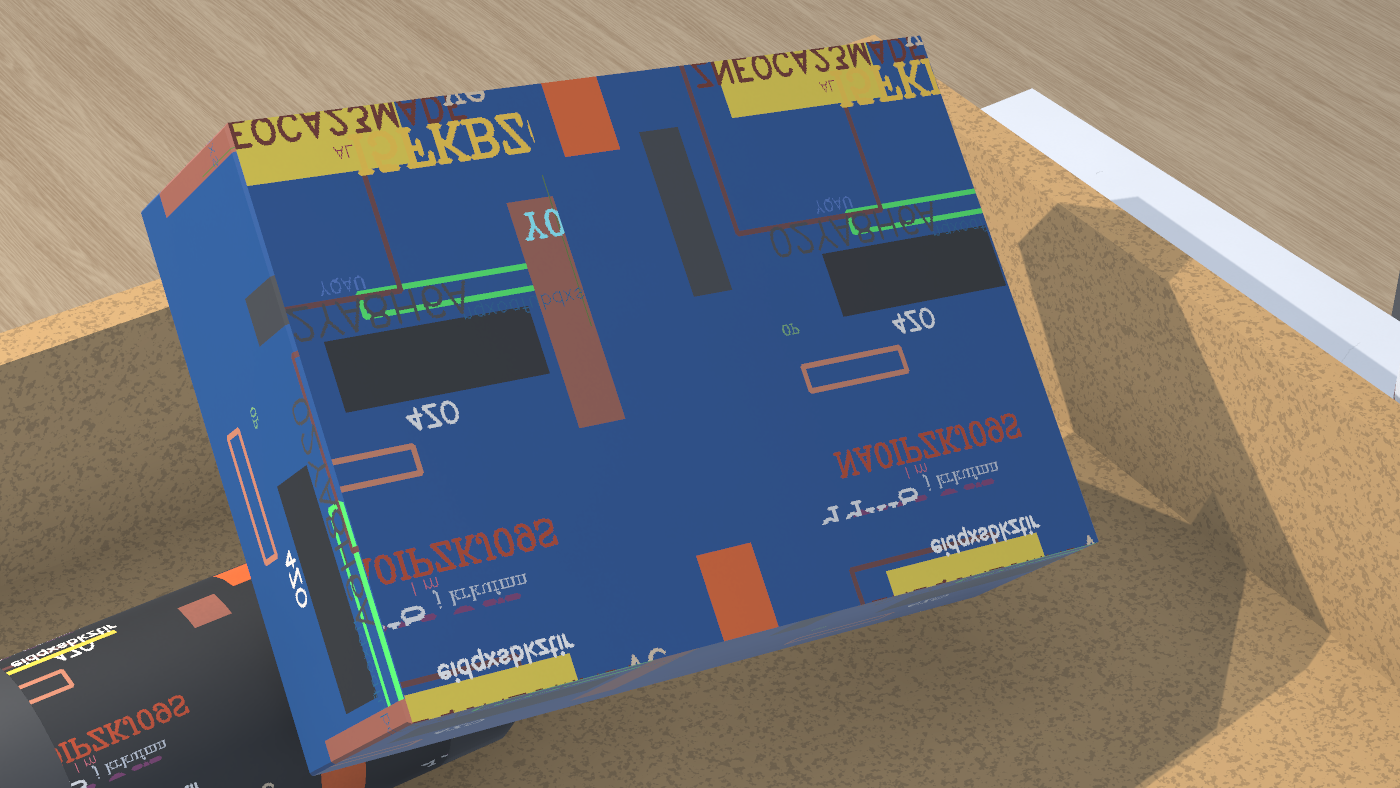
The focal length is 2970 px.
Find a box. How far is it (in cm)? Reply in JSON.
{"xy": [604, 383], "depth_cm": 70.3}
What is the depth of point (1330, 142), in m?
2.772
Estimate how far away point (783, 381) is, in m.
0.731
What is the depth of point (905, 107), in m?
0.780
